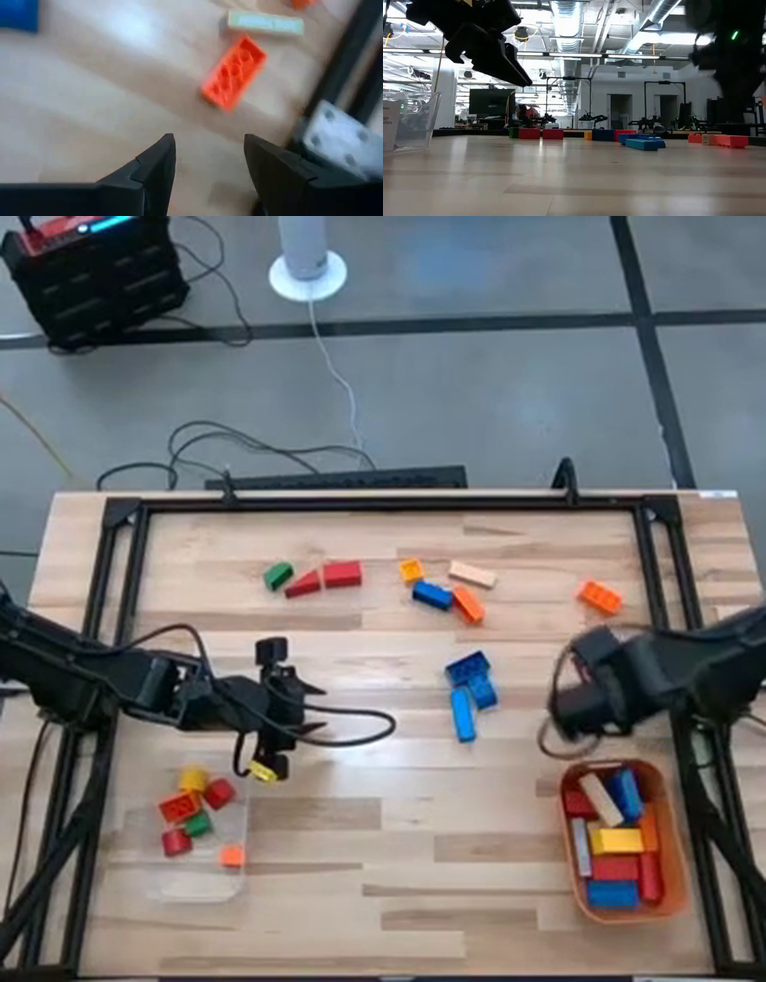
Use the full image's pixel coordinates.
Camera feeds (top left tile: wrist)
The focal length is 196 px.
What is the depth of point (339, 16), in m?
0.220
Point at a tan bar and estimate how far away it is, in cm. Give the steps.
Position in the image: (264, 23)
Edges: (227, 18), (303, 29)
Size in pixels = sqrt((303 - 227)**2 + (29 - 18)**2) = 77 px
Real size ~ 7.8 cm
Distance from the camera = focal length * real size / size in pixels = 196 * 7.8 / 77 = 19.9 cm
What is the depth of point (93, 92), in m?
0.174
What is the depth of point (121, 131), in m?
0.184
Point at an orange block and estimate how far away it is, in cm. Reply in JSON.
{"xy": [234, 72], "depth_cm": 18.4}
